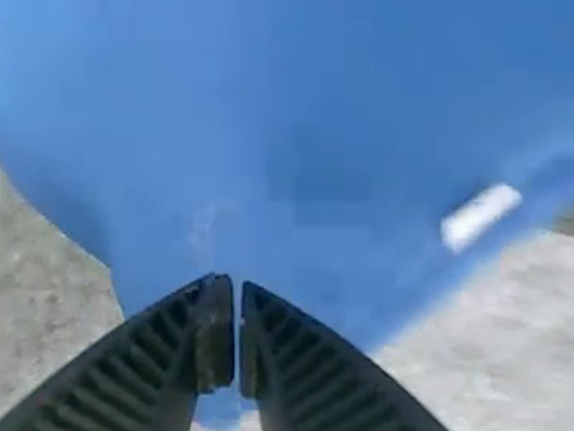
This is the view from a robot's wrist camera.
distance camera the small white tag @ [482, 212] about 0.142 m
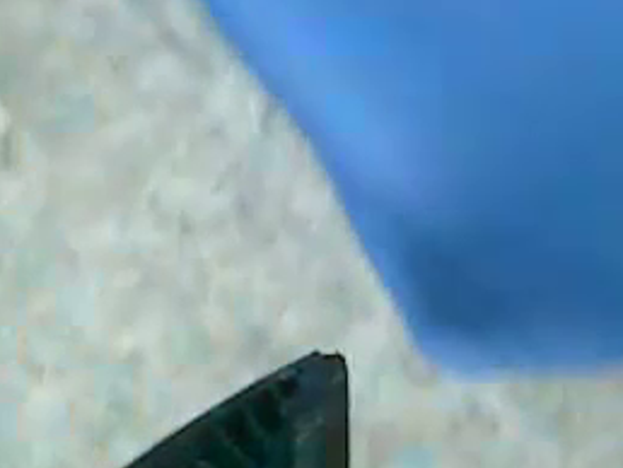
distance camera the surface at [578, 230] about 0.143 m
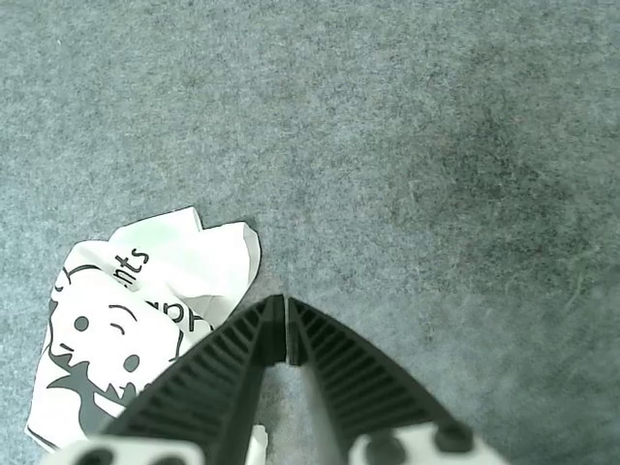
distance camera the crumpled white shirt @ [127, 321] about 0.269 m
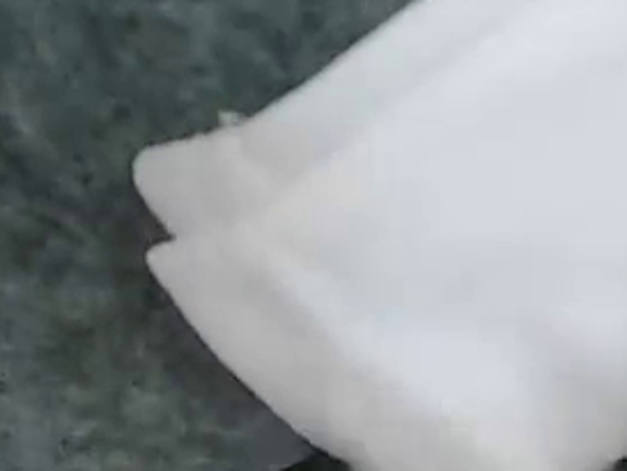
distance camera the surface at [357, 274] about 0.110 m
